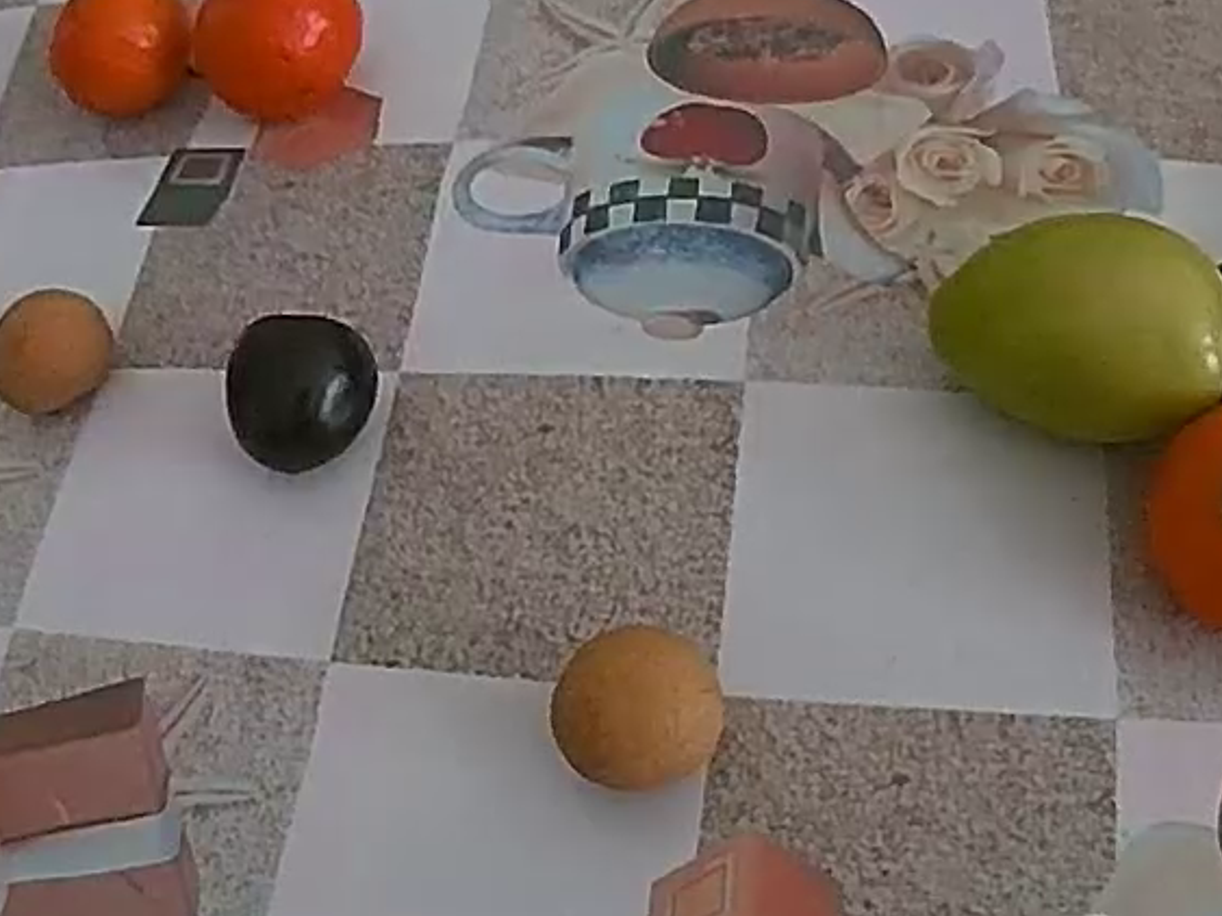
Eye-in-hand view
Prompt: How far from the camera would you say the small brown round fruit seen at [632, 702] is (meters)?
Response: Its depth is about 0.191 m.

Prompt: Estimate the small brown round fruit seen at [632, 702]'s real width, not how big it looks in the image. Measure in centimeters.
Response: Probably around 2.5 cm.

